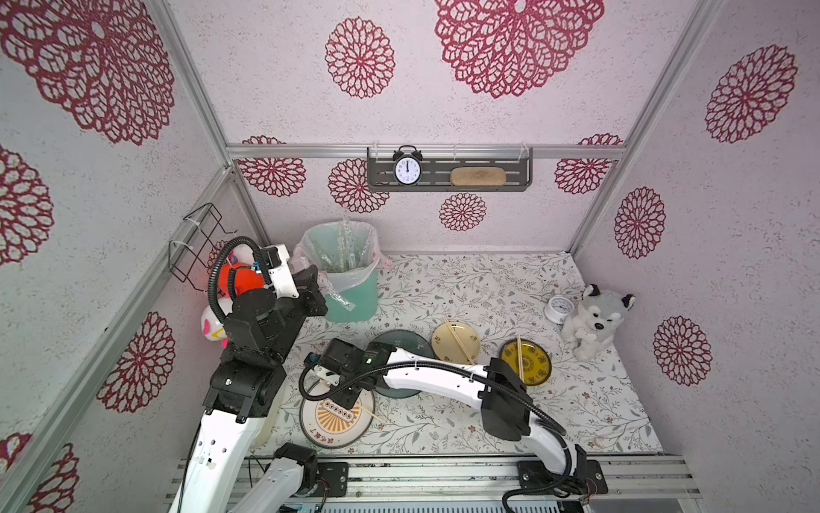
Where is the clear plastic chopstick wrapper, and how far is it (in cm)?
(348, 305), 66.7 cm
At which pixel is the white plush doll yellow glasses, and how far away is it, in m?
(214, 329), 0.809 m
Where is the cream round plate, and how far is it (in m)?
(445, 346), 0.971 m
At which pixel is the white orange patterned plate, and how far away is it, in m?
(325, 421), 0.839 m
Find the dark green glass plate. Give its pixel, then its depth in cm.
(408, 341), 98.7 cm
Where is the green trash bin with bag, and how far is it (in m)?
(347, 258), 0.931 m
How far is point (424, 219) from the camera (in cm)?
117.5
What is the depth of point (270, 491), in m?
0.56
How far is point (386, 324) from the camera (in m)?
1.04
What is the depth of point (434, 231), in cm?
121.6
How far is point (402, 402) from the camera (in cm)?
87.5
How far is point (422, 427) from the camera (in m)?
0.84
